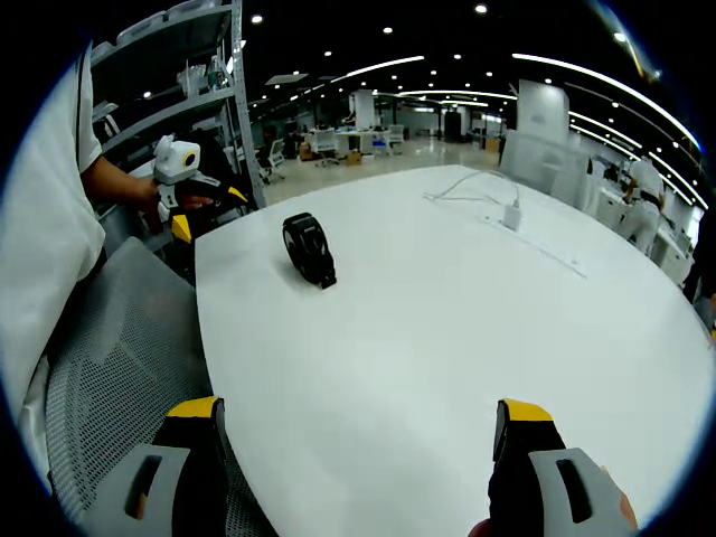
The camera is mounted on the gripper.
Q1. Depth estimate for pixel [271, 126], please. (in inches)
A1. The camera is 166.4 in from pixel [271, 126].

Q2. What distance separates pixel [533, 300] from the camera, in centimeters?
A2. Its depth is about 26.1 cm.

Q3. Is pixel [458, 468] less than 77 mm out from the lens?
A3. no

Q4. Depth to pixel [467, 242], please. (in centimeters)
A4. Somewhere near 37.3 cm.

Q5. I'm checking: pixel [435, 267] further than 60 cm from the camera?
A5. no

